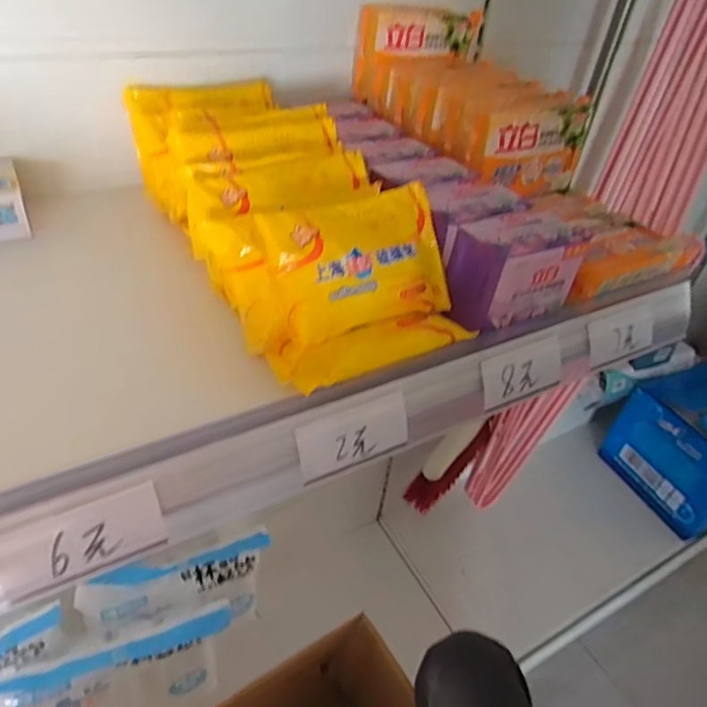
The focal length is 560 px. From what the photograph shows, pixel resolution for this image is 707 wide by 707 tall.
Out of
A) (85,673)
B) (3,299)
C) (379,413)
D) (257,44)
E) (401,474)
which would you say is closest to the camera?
(379,413)

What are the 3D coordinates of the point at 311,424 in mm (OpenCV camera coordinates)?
(-23, 39, 303)

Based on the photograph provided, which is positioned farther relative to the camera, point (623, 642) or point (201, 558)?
point (623, 642)

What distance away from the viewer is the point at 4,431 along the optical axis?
434 millimetres

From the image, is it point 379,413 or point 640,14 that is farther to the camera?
point 640,14

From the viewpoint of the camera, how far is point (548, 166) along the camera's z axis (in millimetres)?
475

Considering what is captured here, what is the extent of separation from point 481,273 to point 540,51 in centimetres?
60.3

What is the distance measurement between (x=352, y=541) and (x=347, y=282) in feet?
3.342

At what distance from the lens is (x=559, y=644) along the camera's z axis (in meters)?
1.222

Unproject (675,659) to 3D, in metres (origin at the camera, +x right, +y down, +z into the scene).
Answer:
(0.699, 0.664, 1.212)

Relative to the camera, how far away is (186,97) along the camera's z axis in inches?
17.83

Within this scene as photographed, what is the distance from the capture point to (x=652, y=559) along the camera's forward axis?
1.370 metres

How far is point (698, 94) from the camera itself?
76.8 centimetres

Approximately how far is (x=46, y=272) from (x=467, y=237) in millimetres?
330

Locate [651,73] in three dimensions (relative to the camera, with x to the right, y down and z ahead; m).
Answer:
(0.396, -0.373, 0.743)

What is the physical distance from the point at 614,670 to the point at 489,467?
1.742ft

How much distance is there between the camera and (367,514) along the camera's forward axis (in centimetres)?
118.6

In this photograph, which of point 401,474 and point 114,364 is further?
point 401,474

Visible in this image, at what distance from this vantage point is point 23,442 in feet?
1.440

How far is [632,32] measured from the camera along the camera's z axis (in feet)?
2.504

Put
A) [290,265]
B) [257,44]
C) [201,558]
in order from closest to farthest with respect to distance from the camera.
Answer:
[290,265]
[257,44]
[201,558]

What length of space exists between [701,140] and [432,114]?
62.3 cm
